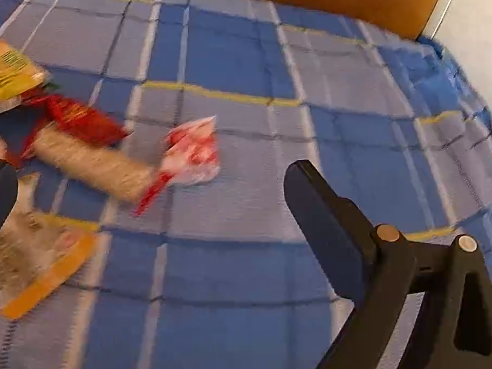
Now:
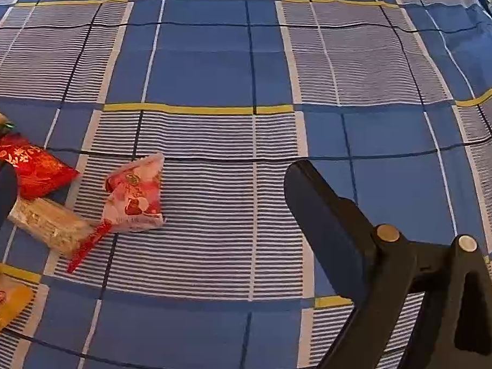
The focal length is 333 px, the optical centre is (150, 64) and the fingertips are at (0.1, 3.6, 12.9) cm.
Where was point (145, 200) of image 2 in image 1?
[205, 152]
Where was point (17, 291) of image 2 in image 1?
[84, 236]
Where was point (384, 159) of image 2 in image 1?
[368, 149]
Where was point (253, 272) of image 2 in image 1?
[289, 222]
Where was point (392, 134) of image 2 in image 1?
[372, 133]
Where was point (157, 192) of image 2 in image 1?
[214, 147]
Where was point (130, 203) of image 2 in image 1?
[193, 154]
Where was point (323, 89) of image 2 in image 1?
[320, 94]
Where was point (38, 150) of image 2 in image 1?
[91, 109]
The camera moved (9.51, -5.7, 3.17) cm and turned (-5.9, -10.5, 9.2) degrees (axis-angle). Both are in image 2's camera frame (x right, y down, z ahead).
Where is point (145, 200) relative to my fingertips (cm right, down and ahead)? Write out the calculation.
Same point in image 1: (205, 152)
Lens distortion: small
Without the rotation = (205, 152) rotated by (5.9, 10.5, -9.2) degrees = (280, 105)
Shift in x = 280 - 145 = 135 px
Pixels from centre = 280 - 150 = 130 px
Depth = (focal length * move right - pixels from centre * move ahead) / shift = (333 * 9.51 - 130 * 3.17) / 135 = (3166.83 - 412.1) / 135 = 2754.73 / 135 = 20.4 cm
Right of the camera ≈ -0.3 cm
Down from the camera ≈ 8.9 cm
Offset = (right, down, depth) - fingertips = (-0.3, 8.9, 20.4) - (0.1, 3.6, 12.9) = (-0.4, 5.3, 7.5) cm
Between the fingers? no
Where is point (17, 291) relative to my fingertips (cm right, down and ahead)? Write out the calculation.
Same point in image 1: (84, 236)
Lens distortion: too large to triangulate
Depth ≈ 17.4 cm
Right of the camera ≈ -9.0 cm
Down from the camera ≈ 15.4 cm
Offset = (right, down, depth) - fingertips = (-9.0, 15.4, 17.4) - (0.1, 3.6, 12.9) = (-9.1, 11.8, 4.5) cm
Between the fingers? no
